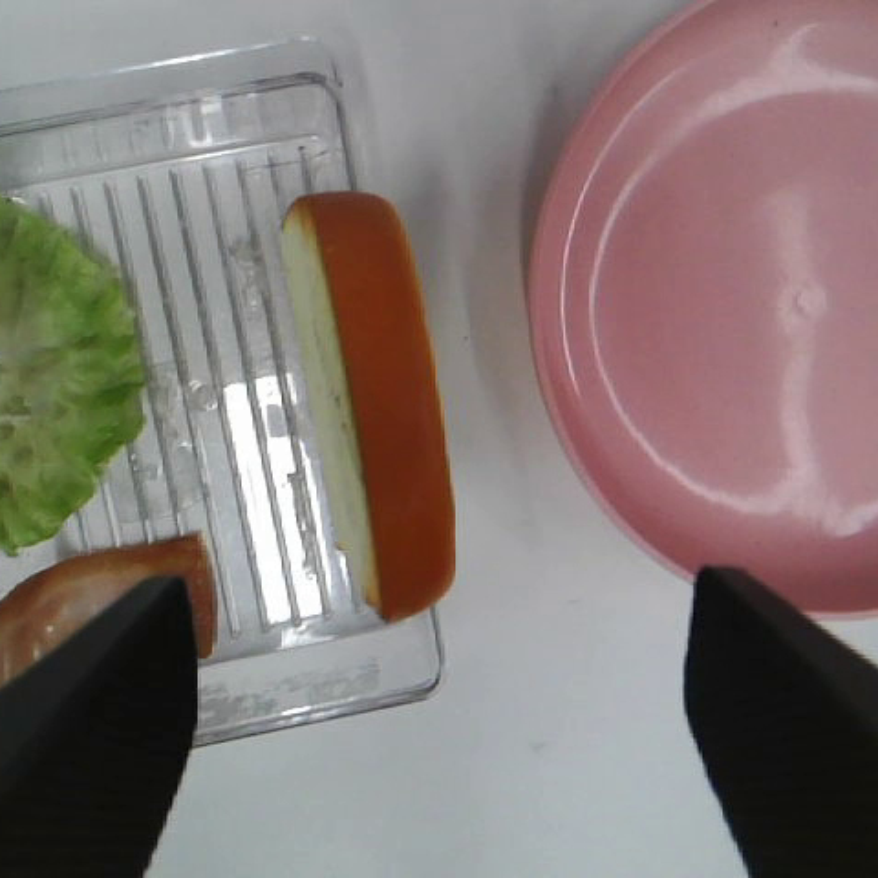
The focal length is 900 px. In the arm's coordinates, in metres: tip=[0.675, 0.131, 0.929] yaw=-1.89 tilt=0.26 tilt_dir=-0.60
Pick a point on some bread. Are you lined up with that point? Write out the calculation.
Bread: at (377, 401)
Where the gripper would land: (408, 517)
Offset right in the image ≈ -0.007 m
Offset up in the image ≈ 0.024 m
Image right, in the arm's axes = (cos(yaw), sin(yaw)) = (cos(-1.89), sin(-1.89)) = (-0.314, -0.949)
Image up, in the arm's axes = (-sin(yaw), cos(yaw)) = (0.949, -0.314)
Move = offset right * image right + offset up * image up = -0.007 * (-0.314, -0.949) + 0.024 * (0.949, -0.314) = (0.025, -0.001) m
New position = tip + move = (0.675, 0.131) + (0.025, -0.001) = (0.700, 0.130) m
Length of the move = sqrt(0.025^2 + (-0.001)^2) = 0.025 m
Lined up (within 0.02 m)? 0.025 >= 0.02, so no
